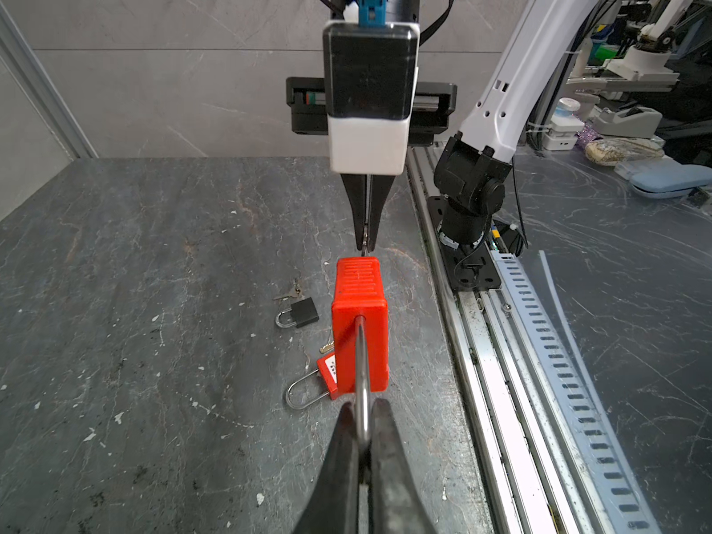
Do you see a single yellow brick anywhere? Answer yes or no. no
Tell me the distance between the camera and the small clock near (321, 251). I don't see any small clock in this image.
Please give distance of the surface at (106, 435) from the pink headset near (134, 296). I can't see the pink headset here.
